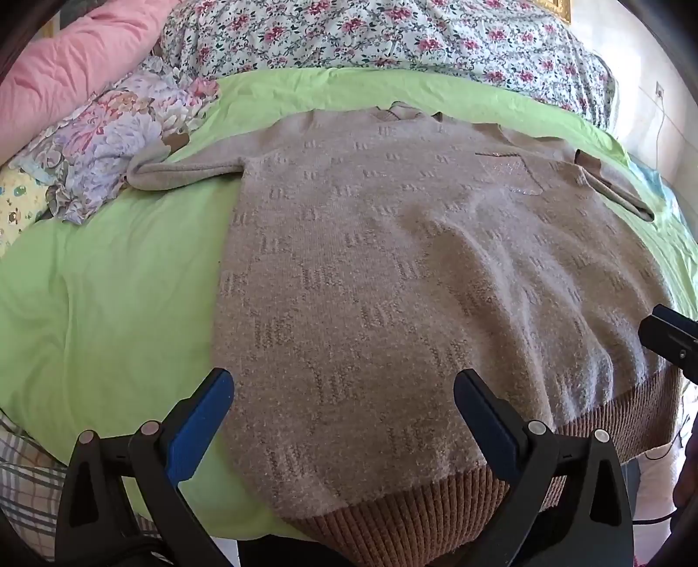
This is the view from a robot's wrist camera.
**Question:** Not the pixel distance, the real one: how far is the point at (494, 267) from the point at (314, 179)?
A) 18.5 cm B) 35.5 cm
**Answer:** A

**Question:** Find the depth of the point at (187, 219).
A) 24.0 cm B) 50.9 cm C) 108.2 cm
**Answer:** A

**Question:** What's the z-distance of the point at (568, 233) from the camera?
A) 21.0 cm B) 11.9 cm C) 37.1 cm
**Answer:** A

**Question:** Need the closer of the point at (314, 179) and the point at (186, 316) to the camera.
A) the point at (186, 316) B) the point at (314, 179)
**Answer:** A

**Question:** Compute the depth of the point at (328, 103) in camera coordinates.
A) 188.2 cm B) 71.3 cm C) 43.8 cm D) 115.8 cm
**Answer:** C

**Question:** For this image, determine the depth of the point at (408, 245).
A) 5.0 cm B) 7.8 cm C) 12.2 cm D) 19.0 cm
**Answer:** D

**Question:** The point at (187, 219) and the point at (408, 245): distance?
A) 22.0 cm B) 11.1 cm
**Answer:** A

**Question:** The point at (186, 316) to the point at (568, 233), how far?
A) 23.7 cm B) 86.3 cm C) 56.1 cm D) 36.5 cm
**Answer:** D

